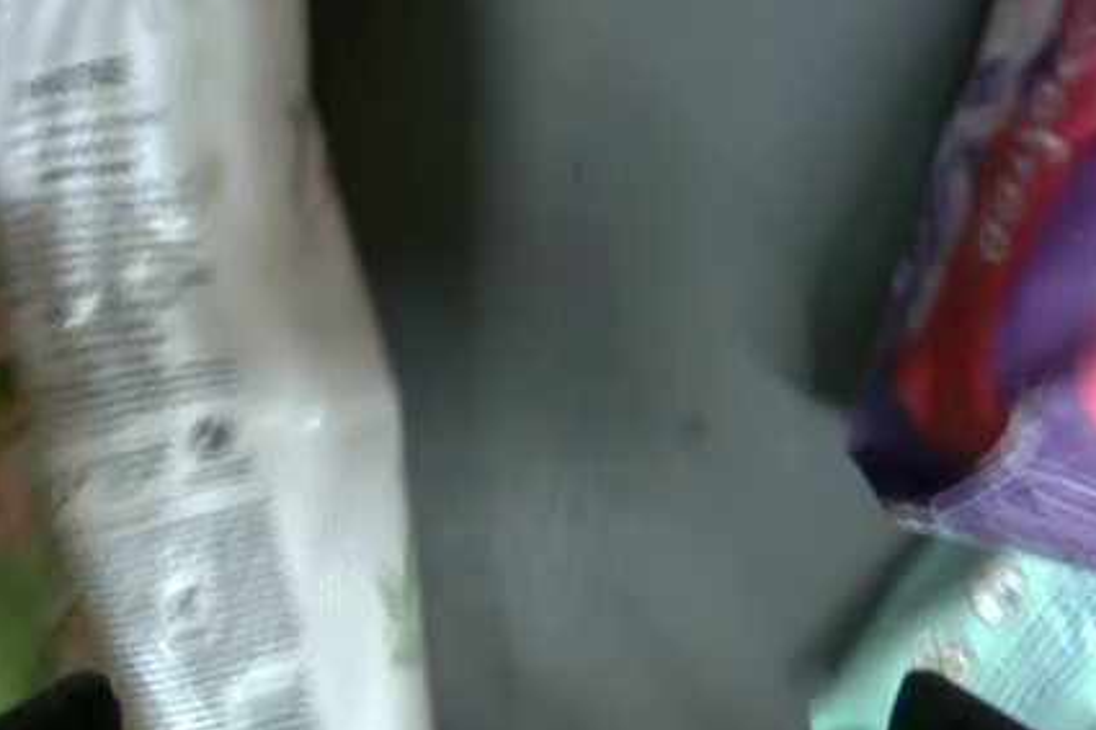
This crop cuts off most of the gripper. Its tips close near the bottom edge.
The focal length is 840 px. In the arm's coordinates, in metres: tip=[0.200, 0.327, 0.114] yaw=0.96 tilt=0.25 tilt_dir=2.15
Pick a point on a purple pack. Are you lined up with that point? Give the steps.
Purple pack: at (1084, 424)
Going straight down, the gripper lands at: (444, 483)
Gap right in the image: about 0.087 m
Gap up in the image: about 0.029 m
Image right, in the arm's axes = (cos(yaw), sin(yaw)) = (cos(0.96), sin(0.96)) = (0.574, 0.819)
Image up, in the arm's axes = (-sin(yaw), cos(yaw)) = (-0.819, 0.574)
Move = gap right * image right + gap up * image up = 0.087 * (0.574, 0.819) + 0.029 * (-0.819, 0.574) = (0.026, 0.088) m
New position = tip + move = (0.200, 0.327) + (0.026, 0.088) = (0.226, 0.415) m
Distance to move = sqrt(0.026^2 + 0.088^2) = 0.092 m
Lined up (within 0.02 m)? 0.092 >= 0.02, so no
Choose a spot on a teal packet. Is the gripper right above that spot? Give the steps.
Teal packet: at (1061, 641)
Going straight down, the gripper lands at: (444, 483)
Gap right in the image: about 0.131 m
Gap up in the image: about -0.029 m
Image right, in the arm's axes = (cos(yaw), sin(yaw)) = (cos(0.96), sin(0.96)) = (0.574, 0.819)
Image up, in the arm's axes = (-sin(yaw), cos(yaw)) = (-0.819, 0.574)
Move = gap right * image right + gap up * image up = 0.131 * (0.574, 0.819) + (-0.029) * (-0.819, 0.574) = (0.099, 0.091) m
New position = tip + move = (0.200, 0.327) + (0.099, 0.091) = (0.299, 0.418) m
Distance to move = sqrt(0.099^2 + 0.091^2) = 0.134 m
Lined up (within 0.02 m)? 0.134 >= 0.02, so no
